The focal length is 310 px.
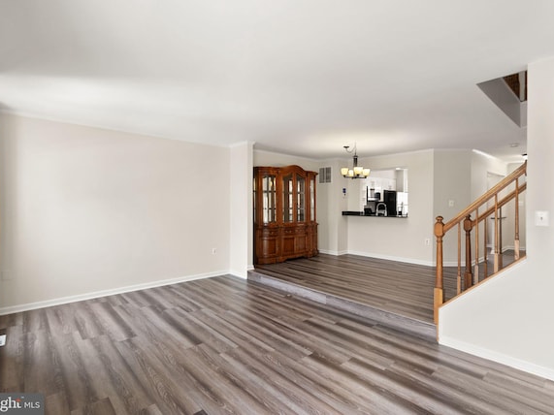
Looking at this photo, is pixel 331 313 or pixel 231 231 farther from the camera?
pixel 231 231

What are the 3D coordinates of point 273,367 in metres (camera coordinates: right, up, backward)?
(-0.03, -1.37, -2.65)

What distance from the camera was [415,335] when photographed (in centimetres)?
321

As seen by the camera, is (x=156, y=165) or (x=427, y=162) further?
(x=427, y=162)

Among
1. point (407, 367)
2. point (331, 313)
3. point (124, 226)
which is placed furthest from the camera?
point (124, 226)

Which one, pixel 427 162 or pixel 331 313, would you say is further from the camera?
pixel 427 162

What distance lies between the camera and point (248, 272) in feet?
18.5

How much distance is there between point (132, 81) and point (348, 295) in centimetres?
351

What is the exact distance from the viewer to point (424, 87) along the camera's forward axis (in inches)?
117

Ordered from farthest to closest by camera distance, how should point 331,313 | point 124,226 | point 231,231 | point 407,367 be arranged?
point 231,231 > point 124,226 > point 331,313 > point 407,367

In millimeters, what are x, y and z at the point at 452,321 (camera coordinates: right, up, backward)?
(1700, -1102, -2940)

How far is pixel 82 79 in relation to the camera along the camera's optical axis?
9.44 ft

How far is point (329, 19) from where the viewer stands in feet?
6.29

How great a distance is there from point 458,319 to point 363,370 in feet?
3.63

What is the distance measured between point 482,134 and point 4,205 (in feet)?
22.2

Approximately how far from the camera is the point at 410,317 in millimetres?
3308

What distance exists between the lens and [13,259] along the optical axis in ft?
13.1

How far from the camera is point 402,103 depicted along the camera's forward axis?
11.2ft

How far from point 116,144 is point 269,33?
11.9 ft

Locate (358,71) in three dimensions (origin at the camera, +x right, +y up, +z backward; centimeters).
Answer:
(70, 117, -263)

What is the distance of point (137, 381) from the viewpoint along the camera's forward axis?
2.47 meters

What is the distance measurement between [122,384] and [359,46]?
312 cm

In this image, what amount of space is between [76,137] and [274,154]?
3.55 meters
